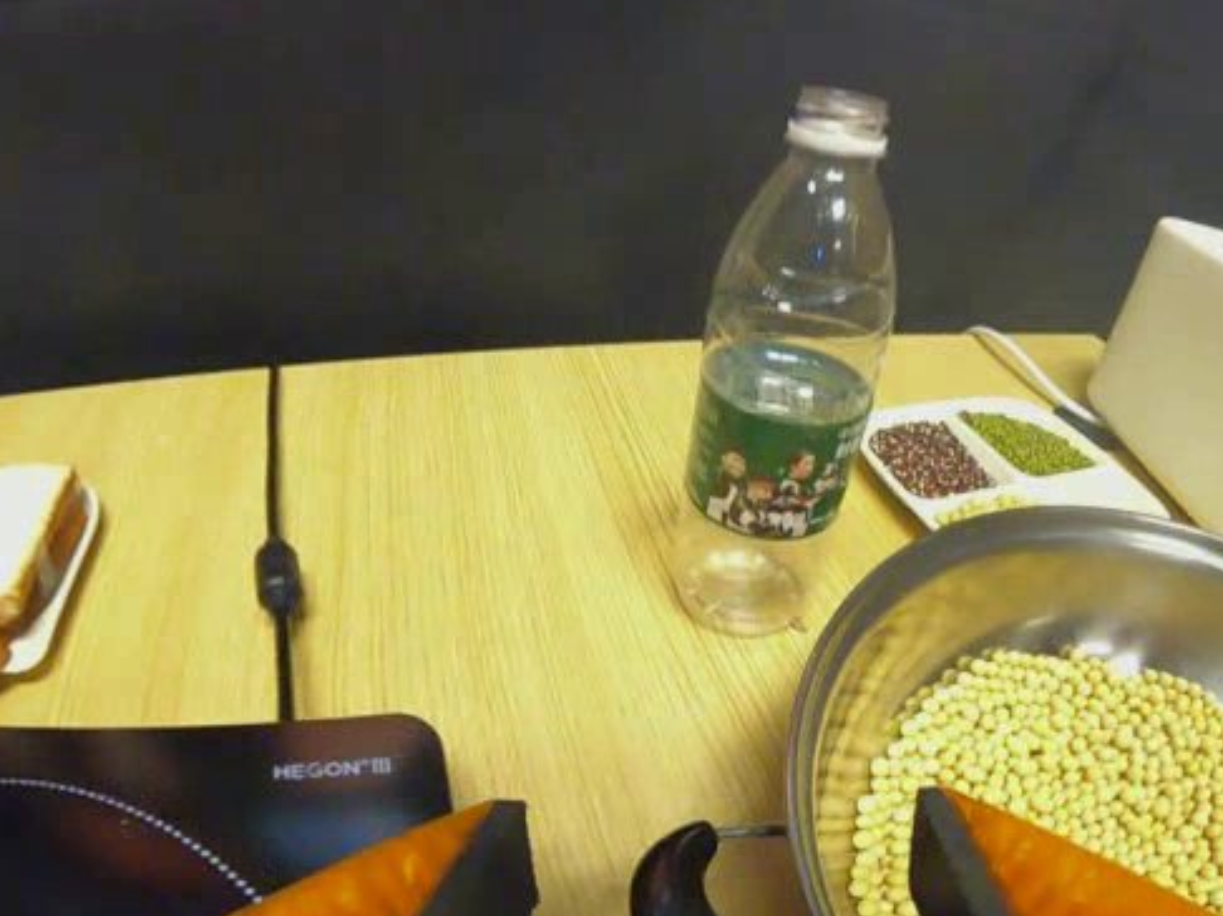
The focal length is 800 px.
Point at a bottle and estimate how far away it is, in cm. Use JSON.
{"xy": [798, 320], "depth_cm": 19.9}
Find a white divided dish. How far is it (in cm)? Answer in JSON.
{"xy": [1100, 484], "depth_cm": 38.7}
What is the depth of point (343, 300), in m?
0.48
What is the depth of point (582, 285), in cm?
53.1
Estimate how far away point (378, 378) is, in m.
0.41
